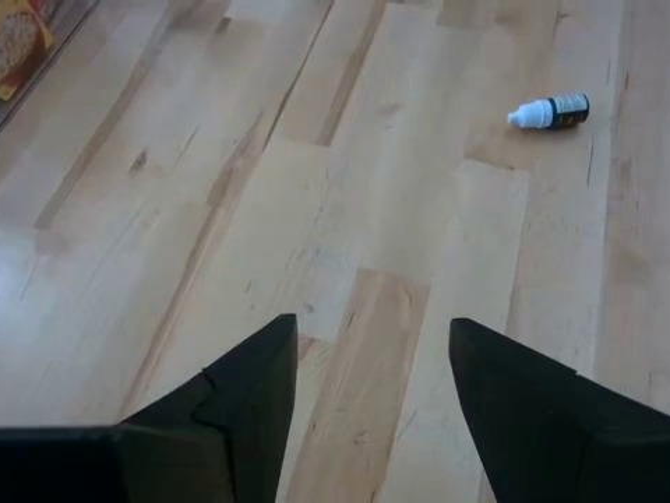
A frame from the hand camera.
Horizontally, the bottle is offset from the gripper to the right.
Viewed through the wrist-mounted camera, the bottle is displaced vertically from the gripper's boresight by 4.4 centimeters up.
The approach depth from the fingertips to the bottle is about 20.3 centimeters.
